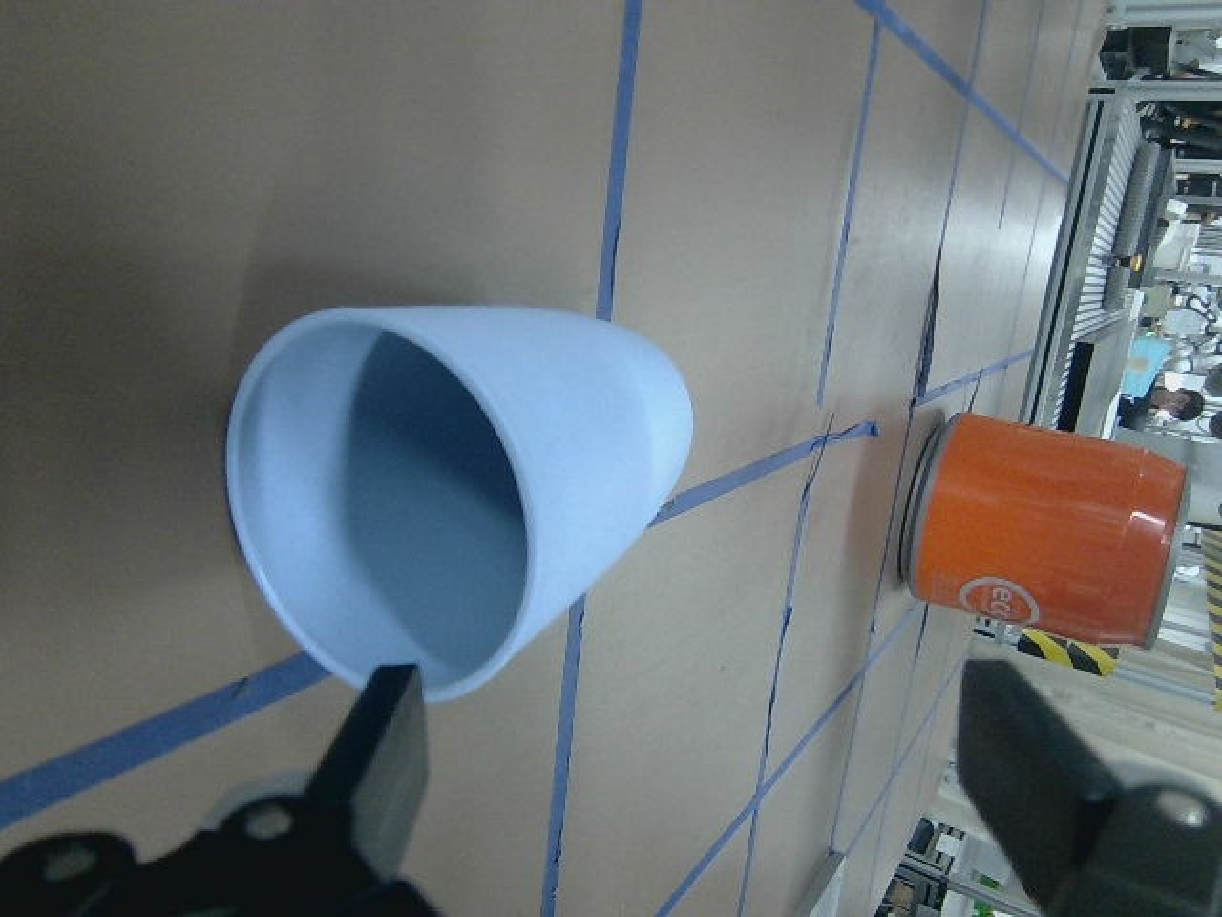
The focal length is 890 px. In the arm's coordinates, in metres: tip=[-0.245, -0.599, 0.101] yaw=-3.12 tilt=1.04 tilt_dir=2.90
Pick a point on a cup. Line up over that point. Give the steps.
Cup: pixel (443, 469)
Where the gripper would land: (330, 536)
Gap right in the image ≈ 0.041 m
Gap up in the image ≈ 0.000 m
Image right, in the arm's axes = (cos(yaw), sin(yaw)) = (cos(-3.12), sin(-3.12)) = (-1.000, -0.022)
Image up, in the arm's axes = (-sin(yaw), cos(yaw)) = (0.022, -1.000)
Move = gap right · image right + gap up · image up = 0.041 · (-1.000, -0.022) + 0.000 · (0.022, -1.000) = (-0.041, -0.001) m
New position = tip + move = (-0.245, -0.599) + (-0.041, -0.001) = (-0.286, -0.600) m
Length of the move = √((-0.041)² + (-0.001)²) = 0.041 m
Lined up already (within 0.02 m)? 0.041 ≥ 0.02, so no
